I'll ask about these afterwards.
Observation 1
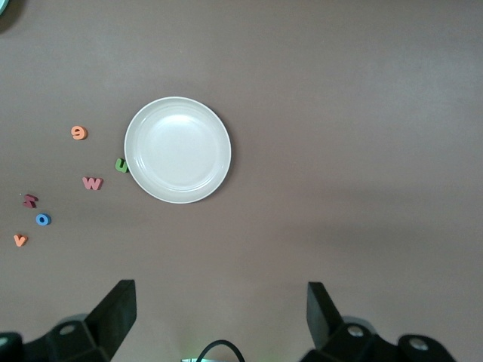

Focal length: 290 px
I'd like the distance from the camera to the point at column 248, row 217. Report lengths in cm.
58.9
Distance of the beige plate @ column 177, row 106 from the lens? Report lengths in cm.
53.6
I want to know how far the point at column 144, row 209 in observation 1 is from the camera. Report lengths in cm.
59.3
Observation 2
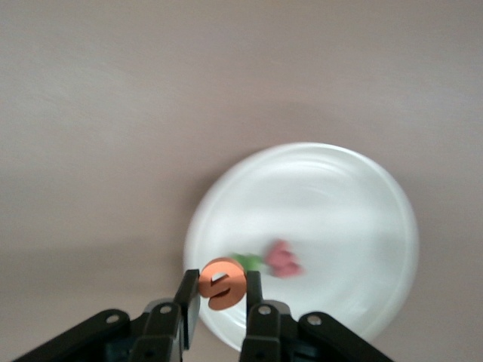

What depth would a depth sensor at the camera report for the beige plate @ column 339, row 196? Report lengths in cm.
26.2
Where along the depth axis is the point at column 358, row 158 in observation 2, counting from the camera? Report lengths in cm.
25.2
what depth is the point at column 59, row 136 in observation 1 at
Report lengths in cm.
56.3
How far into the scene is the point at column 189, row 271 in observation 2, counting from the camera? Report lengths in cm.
15.4
